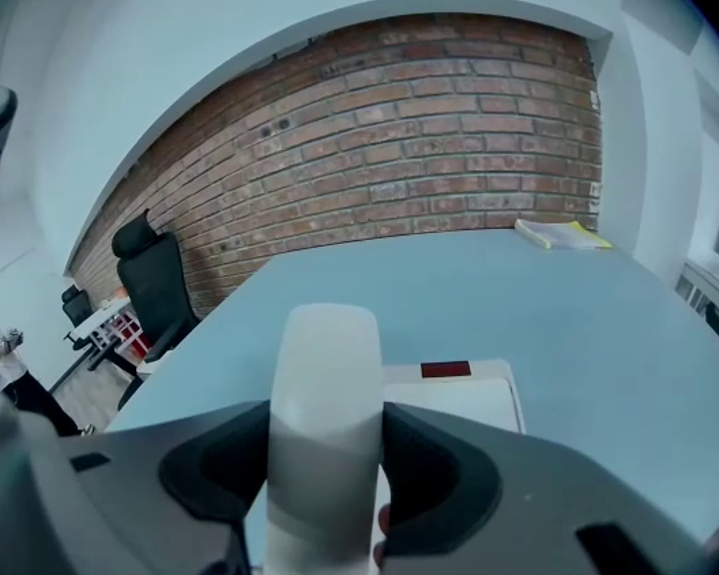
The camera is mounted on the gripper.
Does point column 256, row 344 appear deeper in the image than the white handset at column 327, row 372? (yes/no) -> yes
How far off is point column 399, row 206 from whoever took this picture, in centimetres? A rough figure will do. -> 64 centimetres
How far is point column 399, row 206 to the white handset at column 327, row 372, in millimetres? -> 645 millimetres
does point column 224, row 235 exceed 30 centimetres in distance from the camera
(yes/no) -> yes
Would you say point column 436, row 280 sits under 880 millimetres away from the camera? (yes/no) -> yes
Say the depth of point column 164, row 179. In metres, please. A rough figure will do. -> 0.65 metres
